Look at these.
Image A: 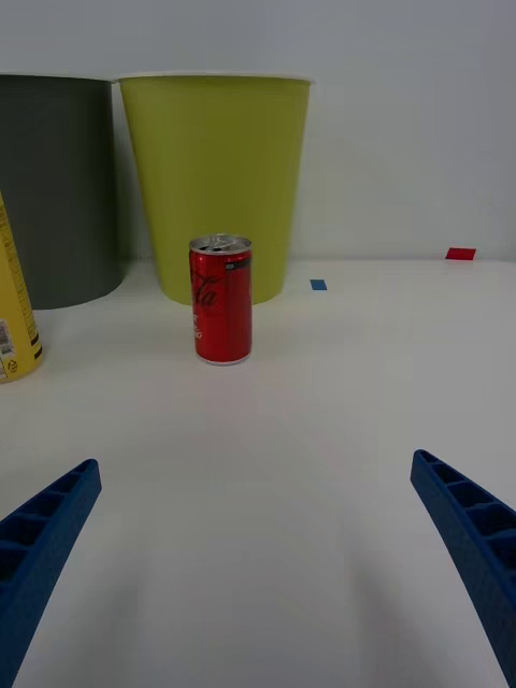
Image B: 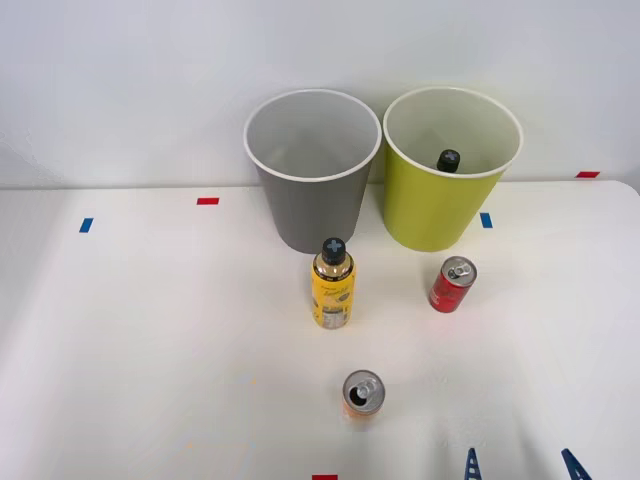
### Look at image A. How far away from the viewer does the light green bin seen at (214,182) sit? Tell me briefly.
0.404m from the camera.

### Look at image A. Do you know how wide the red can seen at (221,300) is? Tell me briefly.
0.050m or so.

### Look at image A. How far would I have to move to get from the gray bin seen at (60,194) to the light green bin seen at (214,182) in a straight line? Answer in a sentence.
My estimate is 0.158m.

